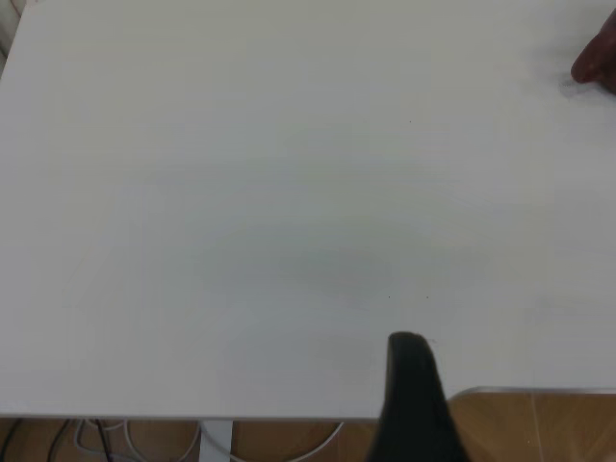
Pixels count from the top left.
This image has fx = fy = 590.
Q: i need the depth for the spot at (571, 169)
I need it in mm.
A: 538 mm.
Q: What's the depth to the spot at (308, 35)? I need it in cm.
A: 61.4 cm.
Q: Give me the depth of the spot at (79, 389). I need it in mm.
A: 451 mm.
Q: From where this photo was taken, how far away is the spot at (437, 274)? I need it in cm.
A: 49.2 cm.
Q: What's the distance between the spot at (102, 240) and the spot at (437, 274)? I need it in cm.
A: 28.6 cm.
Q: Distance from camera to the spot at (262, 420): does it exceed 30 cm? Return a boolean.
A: True
